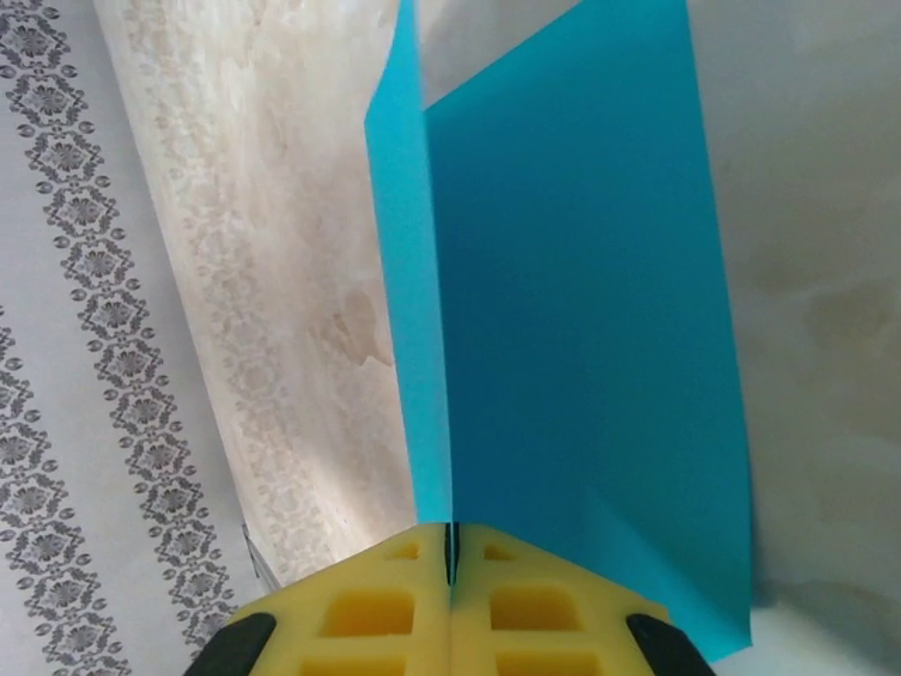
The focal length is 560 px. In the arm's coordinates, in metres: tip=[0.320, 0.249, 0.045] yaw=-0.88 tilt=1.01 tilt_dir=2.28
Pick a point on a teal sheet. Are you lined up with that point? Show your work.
Teal sheet: pixel (583, 366)
Going straight down, the gripper lands at: (573, 493)
Error right in the image ≈ -0.002 m
Error up in the image ≈ 0.025 m
Image right, in the arm's axes = (cos(yaw), sin(yaw)) = (cos(-0.88), sin(-0.88)) = (0.637, -0.771)
Image up, in the arm's axes = (-sin(yaw), cos(yaw)) = (0.771, 0.637)
Move = error right * image right + error up * image up = -0.002 * (0.637, -0.771) + 0.025 * (0.771, 0.637) = (0.018, 0.017) m
Target = tip + move = (0.320, 0.249) + (0.018, 0.017) = (0.338, 0.266) m
Distance to move = sqrt(0.018^2 + 0.017^2) = 0.025 m
Lined up (within 0.02 m)? 0.025 >= 0.02, so no
